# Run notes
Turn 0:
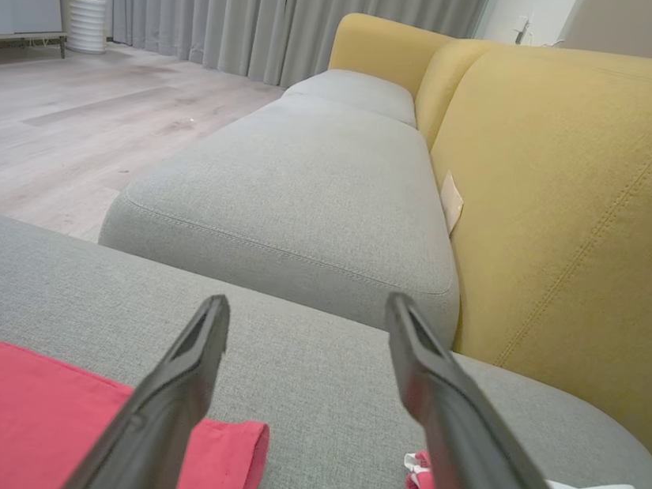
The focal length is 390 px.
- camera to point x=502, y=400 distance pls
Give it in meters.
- 0.35 metres
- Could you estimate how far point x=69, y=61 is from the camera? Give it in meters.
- 2.54 metres
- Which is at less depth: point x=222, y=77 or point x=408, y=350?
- point x=408, y=350
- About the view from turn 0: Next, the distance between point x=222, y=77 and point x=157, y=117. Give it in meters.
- 1.50 metres
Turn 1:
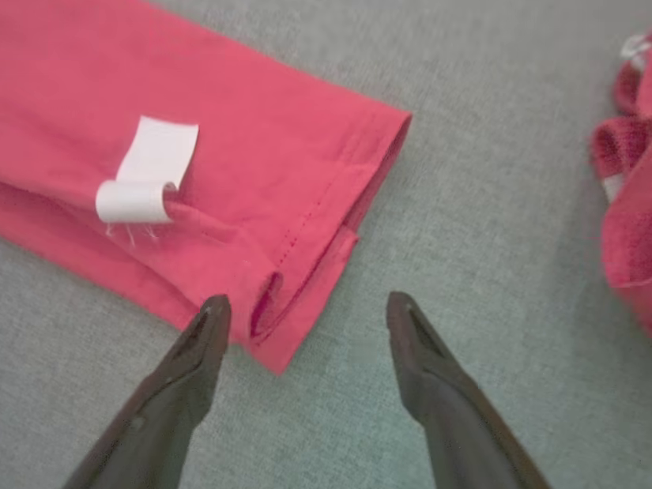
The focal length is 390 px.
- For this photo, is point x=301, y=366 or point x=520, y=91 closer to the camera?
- point x=301, y=366
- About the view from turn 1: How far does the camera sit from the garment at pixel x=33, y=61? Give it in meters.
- 0.18 metres
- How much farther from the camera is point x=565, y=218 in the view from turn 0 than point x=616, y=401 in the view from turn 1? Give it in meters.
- 0.29 metres
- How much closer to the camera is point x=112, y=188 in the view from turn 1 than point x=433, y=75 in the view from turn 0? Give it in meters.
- 1.84 metres
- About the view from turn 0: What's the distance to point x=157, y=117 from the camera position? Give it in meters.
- 1.96 metres
